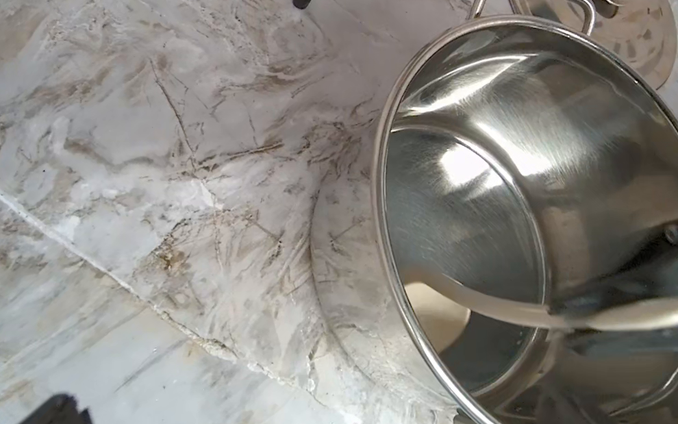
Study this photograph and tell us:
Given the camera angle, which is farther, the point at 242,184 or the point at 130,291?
the point at 242,184

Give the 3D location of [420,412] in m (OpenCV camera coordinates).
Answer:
(0.066, 0.155, 0.416)

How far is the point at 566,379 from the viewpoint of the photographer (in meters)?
0.40

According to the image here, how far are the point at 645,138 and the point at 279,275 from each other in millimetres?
308

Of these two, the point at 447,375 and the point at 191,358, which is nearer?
the point at 447,375

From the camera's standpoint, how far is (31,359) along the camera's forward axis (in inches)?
12.92

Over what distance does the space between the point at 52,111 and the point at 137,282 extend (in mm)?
149

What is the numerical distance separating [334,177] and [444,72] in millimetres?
139

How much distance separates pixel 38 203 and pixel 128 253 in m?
0.08

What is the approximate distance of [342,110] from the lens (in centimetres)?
44.5

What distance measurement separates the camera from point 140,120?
38.0 cm

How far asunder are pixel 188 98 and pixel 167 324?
179 millimetres

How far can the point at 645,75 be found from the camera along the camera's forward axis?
1.930ft

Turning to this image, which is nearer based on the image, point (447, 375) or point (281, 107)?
point (447, 375)

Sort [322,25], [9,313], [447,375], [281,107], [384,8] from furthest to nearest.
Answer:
[384,8] > [322,25] > [281,107] > [9,313] > [447,375]

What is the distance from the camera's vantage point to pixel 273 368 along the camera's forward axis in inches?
15.04

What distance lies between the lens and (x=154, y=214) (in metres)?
0.37

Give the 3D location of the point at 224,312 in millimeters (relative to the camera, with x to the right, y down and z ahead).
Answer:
(-94, 73, 376)

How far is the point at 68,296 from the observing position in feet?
1.12

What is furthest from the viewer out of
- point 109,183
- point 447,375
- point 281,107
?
point 281,107

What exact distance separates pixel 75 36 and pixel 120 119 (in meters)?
0.08

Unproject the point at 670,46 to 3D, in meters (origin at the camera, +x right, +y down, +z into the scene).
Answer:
(0.440, -0.209, 0.617)

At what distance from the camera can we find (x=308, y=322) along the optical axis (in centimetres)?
39.8
